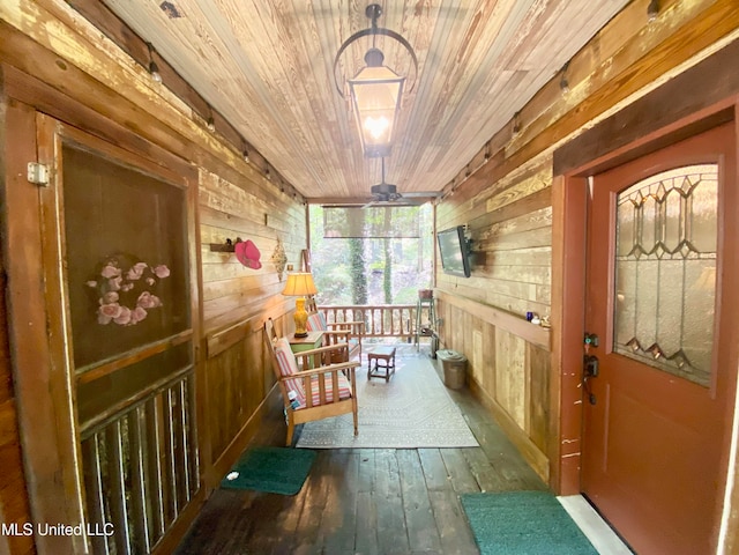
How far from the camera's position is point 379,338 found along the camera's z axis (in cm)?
573

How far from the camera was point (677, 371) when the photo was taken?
3.98 feet

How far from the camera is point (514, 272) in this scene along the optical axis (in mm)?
2314

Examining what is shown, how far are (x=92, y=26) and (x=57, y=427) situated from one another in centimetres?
151

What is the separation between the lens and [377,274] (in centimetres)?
922

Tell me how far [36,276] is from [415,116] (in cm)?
218

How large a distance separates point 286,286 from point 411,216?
9.19 feet

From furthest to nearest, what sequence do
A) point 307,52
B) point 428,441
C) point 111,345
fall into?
point 428,441, point 307,52, point 111,345

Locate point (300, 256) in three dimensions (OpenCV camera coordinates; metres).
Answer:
(-1.14, -0.36, 4.73)

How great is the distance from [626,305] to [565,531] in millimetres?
1274

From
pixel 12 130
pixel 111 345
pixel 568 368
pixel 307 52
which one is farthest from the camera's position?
pixel 568 368

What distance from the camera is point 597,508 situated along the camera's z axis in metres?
1.66

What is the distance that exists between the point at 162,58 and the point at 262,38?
0.59 metres

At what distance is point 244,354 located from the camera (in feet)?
8.04

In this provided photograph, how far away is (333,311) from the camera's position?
5.71m

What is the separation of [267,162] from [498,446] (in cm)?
345

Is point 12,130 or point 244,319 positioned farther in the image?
point 244,319

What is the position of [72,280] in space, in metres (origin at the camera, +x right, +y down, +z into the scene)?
(-1.09, 0.01, 1.05)

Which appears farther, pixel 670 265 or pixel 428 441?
pixel 428 441

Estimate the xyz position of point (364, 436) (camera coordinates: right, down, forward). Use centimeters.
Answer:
(-5, 140, 250)

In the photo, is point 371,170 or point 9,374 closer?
point 9,374

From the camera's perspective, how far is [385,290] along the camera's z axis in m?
9.34

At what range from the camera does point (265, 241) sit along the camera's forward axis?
307 cm
